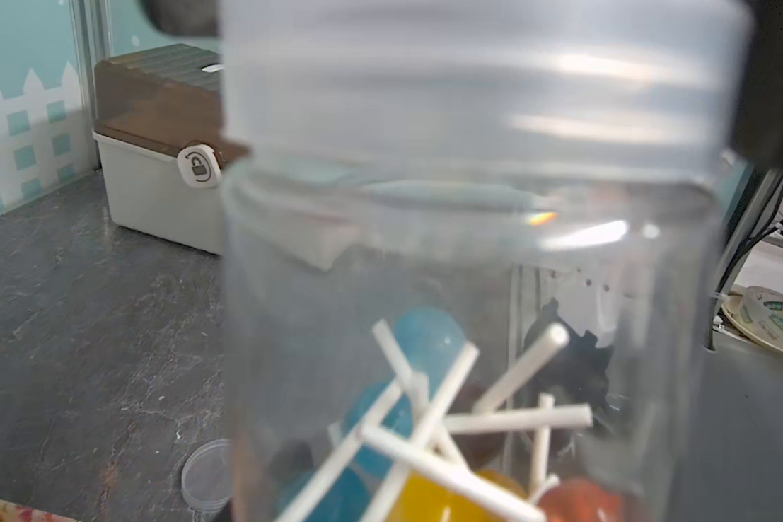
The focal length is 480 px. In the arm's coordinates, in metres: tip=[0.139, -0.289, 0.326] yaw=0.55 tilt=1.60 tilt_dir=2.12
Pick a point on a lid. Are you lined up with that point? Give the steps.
Lid: at (204, 479)
Where the gripper would land if lowered vertically: below the picture
Gap right in the picture: about -0.138 m
Gap up in the picture: about 0.205 m
Picture right, in the arm's axes = (cos(yaw), sin(yaw)) = (cos(0.55), sin(0.55)) = (0.853, 0.523)
Picture up, in the arm's axes = (-sin(yaw), cos(yaw)) = (-0.523, 0.853)
Move = gap right * picture right + gap up * picture up = -0.138 * (0.853, 0.523) + 0.205 * (-0.523, 0.853) = (-0.225, 0.103) m
Target = tip + move = (0.139, -0.289) + (-0.225, 0.103) = (-0.086, -0.186) m
Distance to move = sqrt((-0.225)^2 + 0.103^2) = 0.247 m
Lined up (within 0.02 m)? 0.247 >= 0.02, so no
